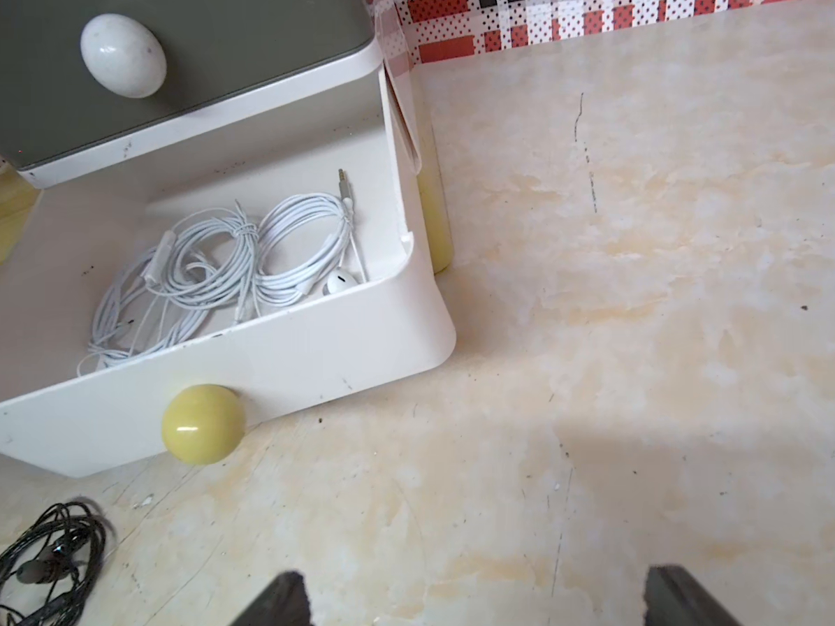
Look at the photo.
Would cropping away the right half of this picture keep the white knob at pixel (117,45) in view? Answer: yes
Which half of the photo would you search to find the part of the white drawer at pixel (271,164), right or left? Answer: left
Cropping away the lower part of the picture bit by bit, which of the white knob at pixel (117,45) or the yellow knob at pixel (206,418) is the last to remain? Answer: the white knob
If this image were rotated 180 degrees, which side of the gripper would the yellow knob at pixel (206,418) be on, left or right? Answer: right
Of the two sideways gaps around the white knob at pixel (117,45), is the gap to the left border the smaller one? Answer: yes
